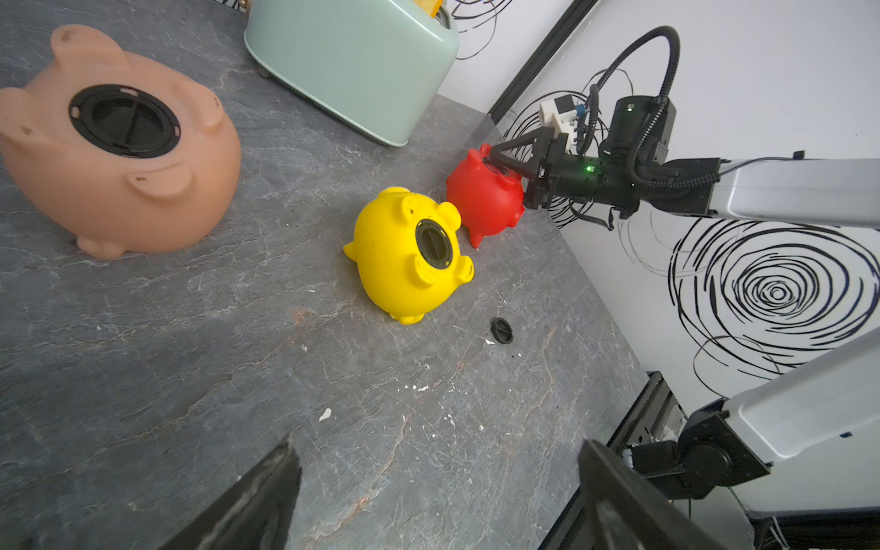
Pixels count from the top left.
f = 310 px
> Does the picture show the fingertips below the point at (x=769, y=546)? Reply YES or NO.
NO
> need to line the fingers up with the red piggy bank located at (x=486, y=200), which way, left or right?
right
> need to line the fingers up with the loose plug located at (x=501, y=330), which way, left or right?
right
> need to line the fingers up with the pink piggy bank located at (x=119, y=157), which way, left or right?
left
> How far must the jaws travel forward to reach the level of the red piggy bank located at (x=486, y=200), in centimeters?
36.6
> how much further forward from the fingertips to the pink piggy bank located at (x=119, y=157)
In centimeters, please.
10.8
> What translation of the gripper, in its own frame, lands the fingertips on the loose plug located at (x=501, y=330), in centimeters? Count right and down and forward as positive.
[8.7, 16.1, 28.1]
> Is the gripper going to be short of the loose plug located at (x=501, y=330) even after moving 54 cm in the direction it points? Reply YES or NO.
NO
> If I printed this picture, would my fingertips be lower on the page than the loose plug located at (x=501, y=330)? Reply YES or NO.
YES
